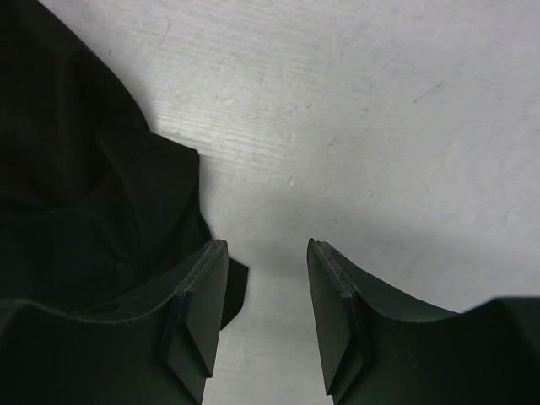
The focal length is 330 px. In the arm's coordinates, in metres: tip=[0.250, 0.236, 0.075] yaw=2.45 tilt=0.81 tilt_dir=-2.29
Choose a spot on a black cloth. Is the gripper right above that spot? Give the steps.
Black cloth: pixel (99, 211)
Spot straight below the gripper: (260, 223)
Offset right in the image ≈ -0.095 m
Offset up in the image ≈ 0.010 m
Image right, in the arm's axes = (cos(yaw), sin(yaw)) = (cos(2.45), sin(2.45)) = (-0.770, 0.638)
Image up, in the arm's axes = (-sin(yaw), cos(yaw)) = (-0.638, -0.770)
Move = offset right * image right + offset up * image up = -0.095 * (-0.770, 0.638) + 0.010 * (-0.638, -0.770) = (0.067, -0.068) m
Goal = tip + move = (0.250, 0.236) + (0.067, -0.068) = (0.317, 0.168) m
Distance to move = sqrt(0.067^2 + (-0.068)^2) = 0.095 m
Lined up (within 0.02 m)? 0.095 >= 0.02, so no
